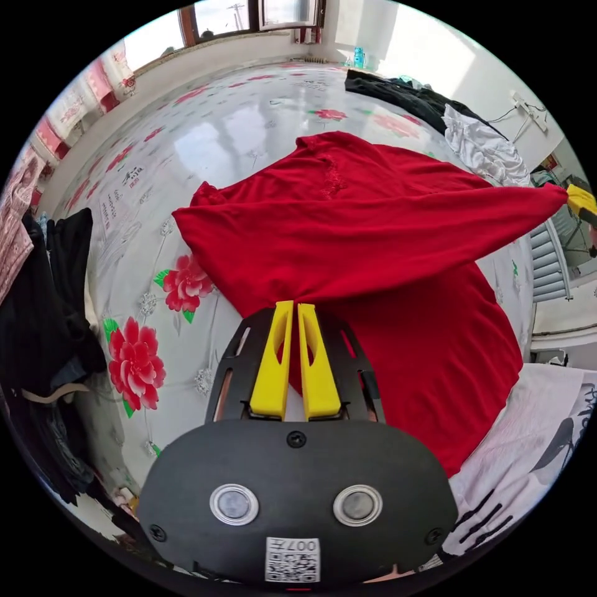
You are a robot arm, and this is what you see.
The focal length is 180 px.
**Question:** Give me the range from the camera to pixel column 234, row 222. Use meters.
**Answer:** 0.241 meters.

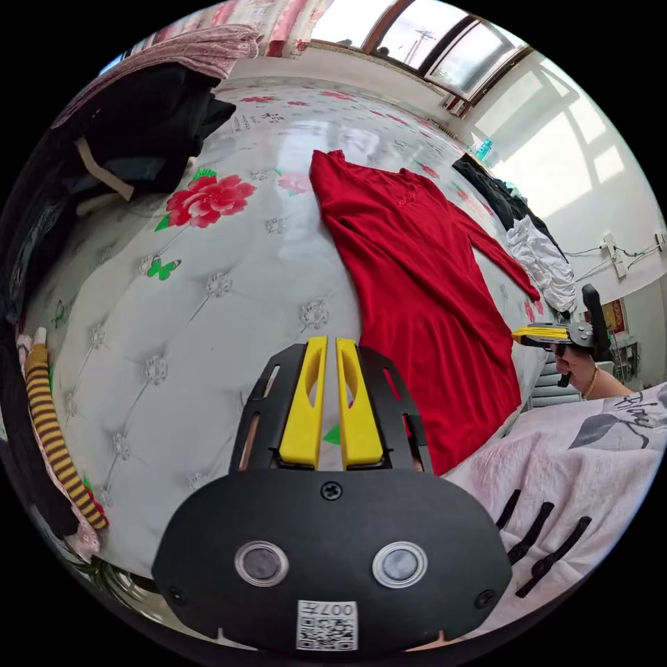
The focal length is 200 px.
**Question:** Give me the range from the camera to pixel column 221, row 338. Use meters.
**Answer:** 0.233 meters.

